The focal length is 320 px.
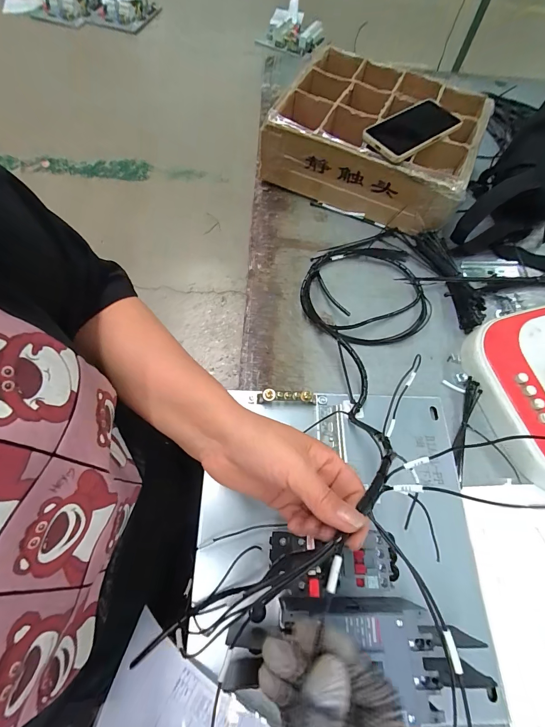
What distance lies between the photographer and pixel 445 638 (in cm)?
20.1

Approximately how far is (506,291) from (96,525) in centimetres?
63.4

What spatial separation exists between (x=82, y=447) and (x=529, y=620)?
47.2 cm

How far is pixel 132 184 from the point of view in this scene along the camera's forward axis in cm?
141.2

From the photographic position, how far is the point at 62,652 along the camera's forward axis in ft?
0.676

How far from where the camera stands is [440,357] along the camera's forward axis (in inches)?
18.51

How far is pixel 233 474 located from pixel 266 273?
1.192 feet

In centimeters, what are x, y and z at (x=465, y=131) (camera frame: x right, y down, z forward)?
(33.1, -39.5, 55.6)

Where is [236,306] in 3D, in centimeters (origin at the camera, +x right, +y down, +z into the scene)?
(-13.6, -21.7, 123.5)

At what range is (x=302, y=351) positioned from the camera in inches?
18.32

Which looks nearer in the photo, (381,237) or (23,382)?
(23,382)

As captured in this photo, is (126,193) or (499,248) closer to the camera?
(499,248)

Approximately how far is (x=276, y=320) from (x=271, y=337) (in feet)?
0.101

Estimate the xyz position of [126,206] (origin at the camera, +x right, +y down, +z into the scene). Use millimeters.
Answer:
(-640, -693, 1446)

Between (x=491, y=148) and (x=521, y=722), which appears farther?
(x=491, y=148)

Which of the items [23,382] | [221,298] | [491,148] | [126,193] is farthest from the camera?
[126,193]

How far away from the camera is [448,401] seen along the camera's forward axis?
0.440 metres

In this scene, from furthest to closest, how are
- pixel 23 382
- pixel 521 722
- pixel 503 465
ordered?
pixel 503 465 → pixel 521 722 → pixel 23 382

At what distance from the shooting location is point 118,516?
0.761 ft

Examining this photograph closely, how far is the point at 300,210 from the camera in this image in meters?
0.586

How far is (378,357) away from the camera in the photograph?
1.538ft

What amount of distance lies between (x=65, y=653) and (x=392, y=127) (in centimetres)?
76.6

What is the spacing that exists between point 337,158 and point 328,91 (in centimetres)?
21.1
